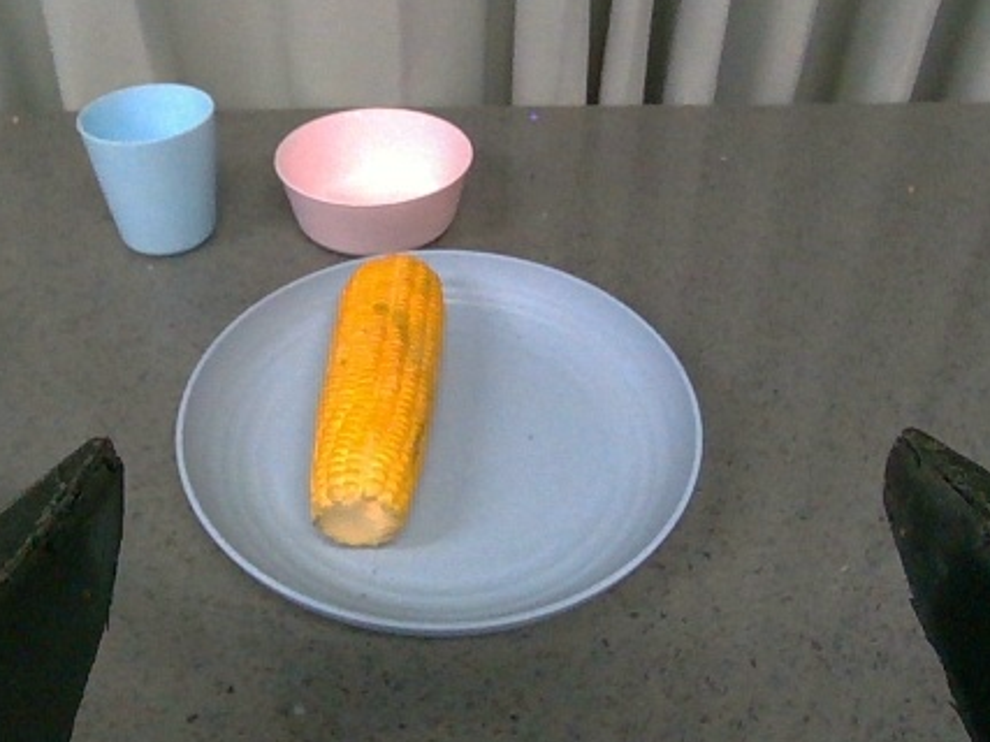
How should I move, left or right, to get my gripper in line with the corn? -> left
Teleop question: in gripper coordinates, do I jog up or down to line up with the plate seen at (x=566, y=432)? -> down
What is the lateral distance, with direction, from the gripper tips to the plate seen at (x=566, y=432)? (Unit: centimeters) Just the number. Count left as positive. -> -5.5
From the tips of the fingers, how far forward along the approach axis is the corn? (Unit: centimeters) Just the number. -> 21.8
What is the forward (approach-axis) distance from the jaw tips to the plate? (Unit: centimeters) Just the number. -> 24.6
